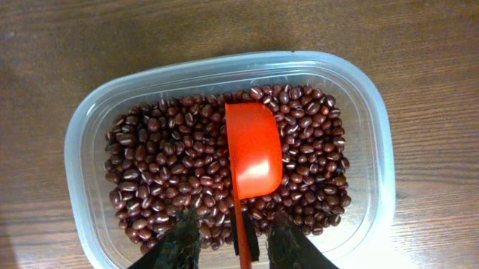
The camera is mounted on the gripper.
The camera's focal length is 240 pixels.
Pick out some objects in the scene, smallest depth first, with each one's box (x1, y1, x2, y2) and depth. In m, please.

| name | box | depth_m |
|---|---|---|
| clear plastic container | [64, 52, 395, 268] | 0.117 |
| dark red bean | [118, 181, 138, 191] | 0.134 |
| dark red bean | [109, 190, 122, 205] | 0.134 |
| dark red bean | [106, 172, 121, 184] | 0.134 |
| dark red bean | [136, 185, 150, 200] | 0.134 |
| dark red bean | [132, 218, 147, 230] | 0.136 |
| dark red bean | [165, 188, 178, 199] | 0.137 |
| dark red bean | [305, 102, 320, 115] | 0.139 |
| dark red bean | [200, 176, 214, 186] | 0.141 |
| dark red bean | [340, 195, 351, 208] | 0.142 |
| dark red bean | [197, 205, 210, 216] | 0.142 |
| dark red bean | [326, 161, 337, 172] | 0.142 |
| dark red bean | [326, 195, 339, 205] | 0.143 |
| dark red bean | [290, 108, 305, 119] | 0.143 |
| dark red bean | [290, 173, 303, 184] | 0.148 |

